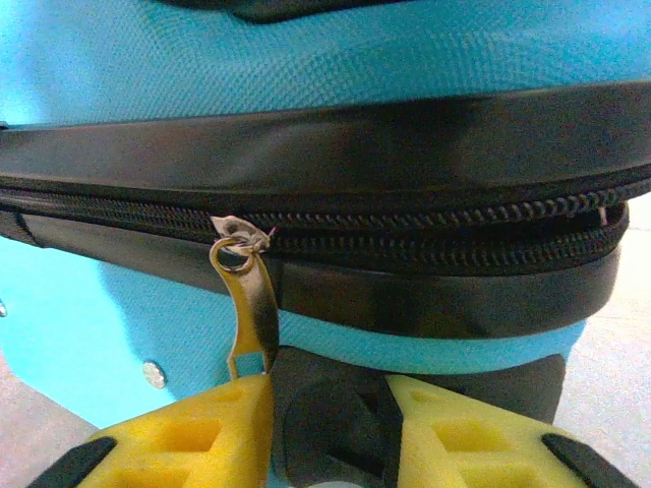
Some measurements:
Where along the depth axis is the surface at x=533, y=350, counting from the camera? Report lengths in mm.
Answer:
89 mm
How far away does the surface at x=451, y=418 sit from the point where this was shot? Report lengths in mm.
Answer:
70 mm
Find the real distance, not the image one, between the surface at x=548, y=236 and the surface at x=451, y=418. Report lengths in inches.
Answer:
1.5 in
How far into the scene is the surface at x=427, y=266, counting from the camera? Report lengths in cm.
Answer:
7.8 cm
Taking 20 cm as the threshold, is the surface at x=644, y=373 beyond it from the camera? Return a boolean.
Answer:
True
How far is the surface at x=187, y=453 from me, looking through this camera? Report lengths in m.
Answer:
0.060 m
